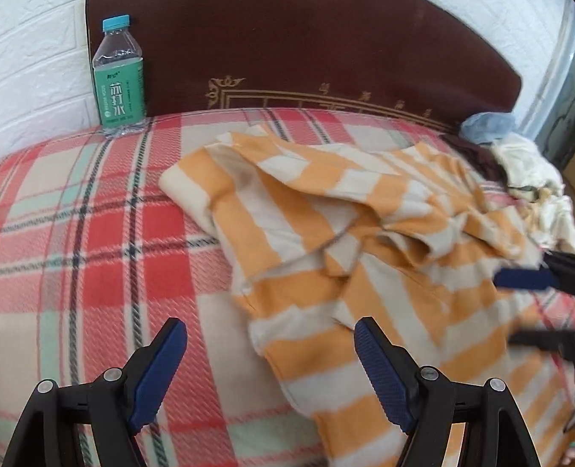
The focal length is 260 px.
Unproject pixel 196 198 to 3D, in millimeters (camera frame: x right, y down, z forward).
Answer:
(-65, -26, 179)

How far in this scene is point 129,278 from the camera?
0.494ft

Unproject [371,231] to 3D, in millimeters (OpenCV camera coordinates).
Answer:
(57, -2, 173)

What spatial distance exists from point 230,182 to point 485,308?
0.25 metres

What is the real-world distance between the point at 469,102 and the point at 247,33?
1.503 feet

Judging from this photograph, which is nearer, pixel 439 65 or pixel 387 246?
pixel 387 246

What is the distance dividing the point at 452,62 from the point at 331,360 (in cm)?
51.4

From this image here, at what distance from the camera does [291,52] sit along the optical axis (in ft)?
0.95

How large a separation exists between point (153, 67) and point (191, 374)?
0.34 metres

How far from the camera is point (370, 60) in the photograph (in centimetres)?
32.0

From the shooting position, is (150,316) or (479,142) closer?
(150,316)

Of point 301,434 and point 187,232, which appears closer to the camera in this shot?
point 301,434

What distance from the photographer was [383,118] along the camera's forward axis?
38.2cm

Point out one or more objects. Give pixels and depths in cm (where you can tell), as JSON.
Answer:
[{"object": "water bottle", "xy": [118, 80]}, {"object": "white brick wall", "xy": [6, 58]}, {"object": "red plaid blanket", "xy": [78, 250], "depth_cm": 15.2}, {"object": "dark wooden headboard", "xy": [311, 46], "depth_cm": 28.9}]

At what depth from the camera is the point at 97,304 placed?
5.28 inches

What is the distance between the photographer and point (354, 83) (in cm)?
34.7

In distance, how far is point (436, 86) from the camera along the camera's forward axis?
14.57 inches

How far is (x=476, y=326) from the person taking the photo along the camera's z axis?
16.9 centimetres
